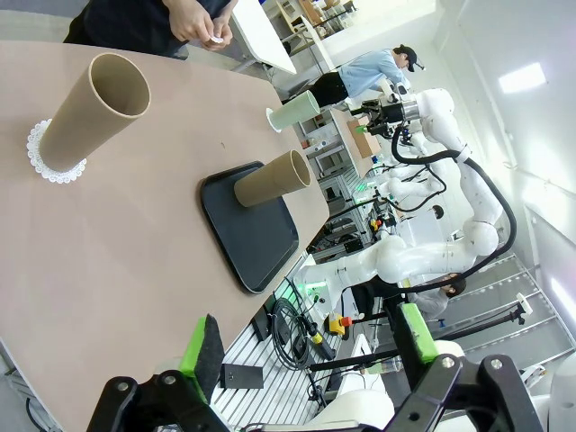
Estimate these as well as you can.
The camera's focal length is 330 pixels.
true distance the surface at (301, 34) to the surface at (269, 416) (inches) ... 164.3
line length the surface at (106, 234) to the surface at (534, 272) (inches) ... 195.2
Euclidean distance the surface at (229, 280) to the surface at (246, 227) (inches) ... 6.0
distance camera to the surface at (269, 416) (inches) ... 30.1
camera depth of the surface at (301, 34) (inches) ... 147.6
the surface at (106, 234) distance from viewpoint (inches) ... 15.8
